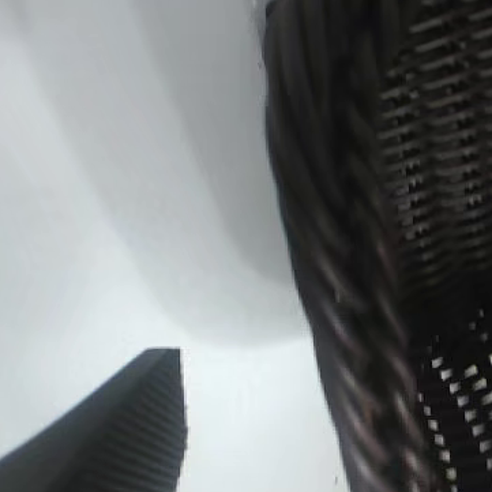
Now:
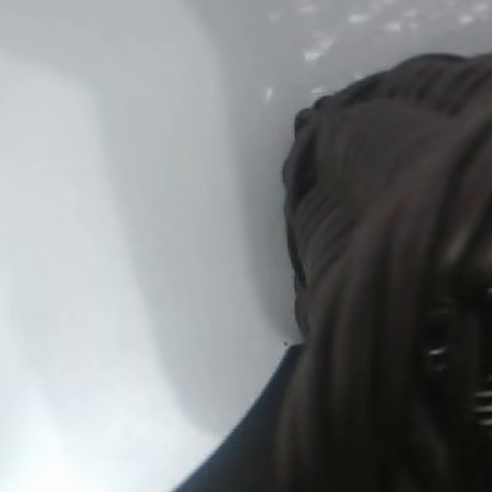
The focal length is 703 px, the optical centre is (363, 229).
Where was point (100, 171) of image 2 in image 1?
[148, 43]
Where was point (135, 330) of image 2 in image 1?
[185, 188]
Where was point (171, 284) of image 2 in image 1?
[212, 145]
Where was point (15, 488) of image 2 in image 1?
[95, 330]
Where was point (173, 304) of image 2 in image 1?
[216, 164]
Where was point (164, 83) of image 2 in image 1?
out of view
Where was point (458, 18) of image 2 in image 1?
out of view
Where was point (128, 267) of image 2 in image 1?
[176, 131]
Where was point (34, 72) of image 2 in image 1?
out of view
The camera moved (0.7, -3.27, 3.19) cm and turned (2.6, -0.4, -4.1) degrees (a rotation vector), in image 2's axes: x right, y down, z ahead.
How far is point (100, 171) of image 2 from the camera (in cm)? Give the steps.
Same point in image 1: (148, 43)
Lens distortion: small
Corrected for the turn = (148, 43) rotated by (-2.6, 0.4, 4.1) degrees = (168, 63)
Disparity in y = 63 - 171 = -108 px
Pixels from centre = 63 - 229 = -166 px
Depth = (focal length × move down - pixels from centre × move ahead) / disparity = (703 × (-3.27) - (-166) × 3.19) / (-108) = (-2298.81 - (-529.54)) / (-108) = -1769.27 / (-108) = 16.4 cm
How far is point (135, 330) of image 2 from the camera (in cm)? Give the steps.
Same point in image 1: (185, 188)
Lens distortion: small
Corrected for the turn = (185, 188) rotated by (-2.6, 0.4, 4.1) degrees = (193, 208)
Disparity in y = 208 - 330 = -122 px
Pixels from centre = 208 - 229 = -21 px
Depth = (focal length × move down - pixels from centre × move ahead) / disparity = (703 × (-3.27) - (-21) × 3.19) / (-122) = (-2298.81 - (-66.99)) / (-122) = -2231.82 / (-122) = 18.3 cm
